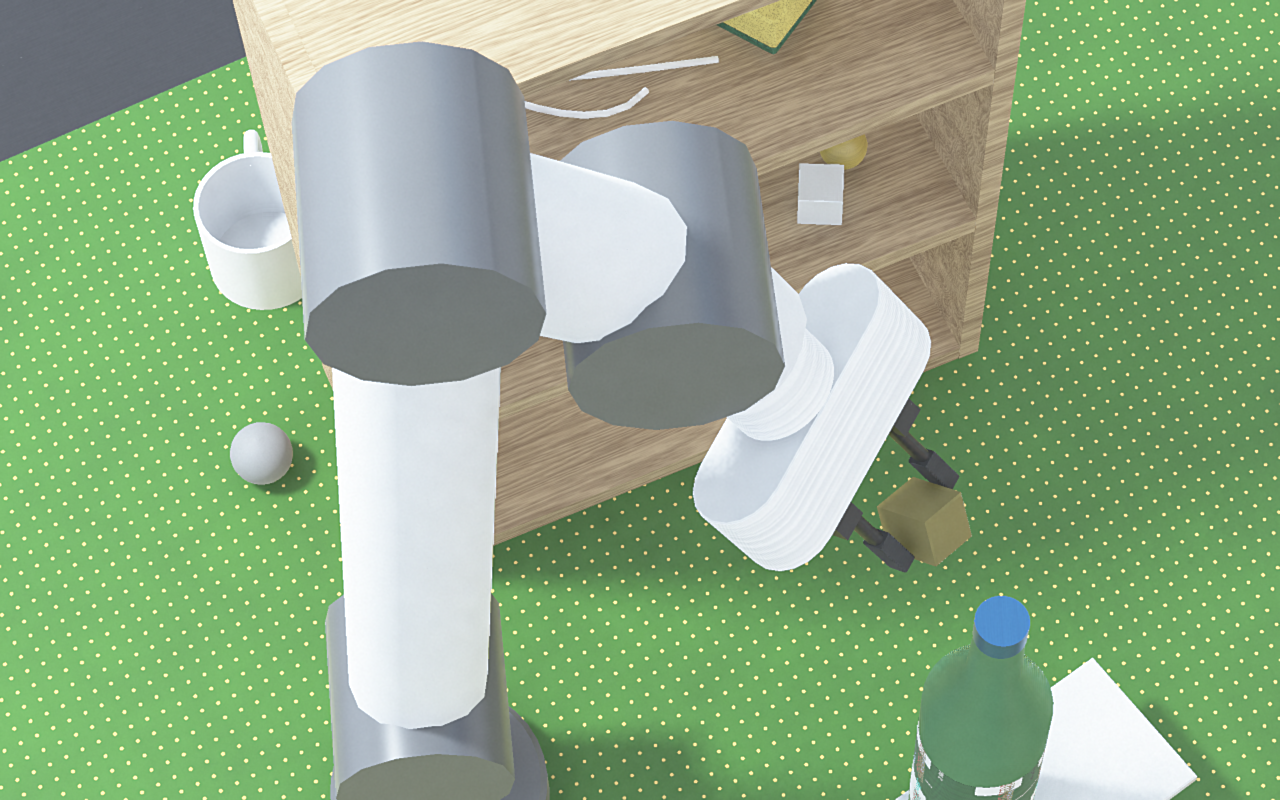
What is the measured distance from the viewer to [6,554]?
212.9 centimetres

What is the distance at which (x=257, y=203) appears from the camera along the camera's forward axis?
7.341 ft

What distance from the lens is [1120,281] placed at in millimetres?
2206

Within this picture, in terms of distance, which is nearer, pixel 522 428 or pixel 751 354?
pixel 751 354

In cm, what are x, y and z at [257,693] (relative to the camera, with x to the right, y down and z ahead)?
(-25.5, 19.6, 207.5)

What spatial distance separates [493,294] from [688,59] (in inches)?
21.75

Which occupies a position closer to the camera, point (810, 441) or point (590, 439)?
point (810, 441)

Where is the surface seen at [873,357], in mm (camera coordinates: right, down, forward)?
(123, -22, 1633)

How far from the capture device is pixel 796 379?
5.228 ft

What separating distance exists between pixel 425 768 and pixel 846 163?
1.611 feet

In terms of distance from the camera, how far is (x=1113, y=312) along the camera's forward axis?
2.194 m

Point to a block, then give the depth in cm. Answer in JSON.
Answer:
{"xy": [926, 520], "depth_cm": 171.0}

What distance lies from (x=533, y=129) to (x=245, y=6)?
0.660ft

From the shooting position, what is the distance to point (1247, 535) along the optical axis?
210.9 cm

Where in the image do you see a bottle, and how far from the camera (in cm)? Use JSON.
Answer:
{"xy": [984, 714], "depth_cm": 175.0}

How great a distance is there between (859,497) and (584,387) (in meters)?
0.633

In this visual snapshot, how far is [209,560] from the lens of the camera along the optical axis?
6.964ft

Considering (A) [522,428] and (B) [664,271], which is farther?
(A) [522,428]

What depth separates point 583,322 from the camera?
146.9cm
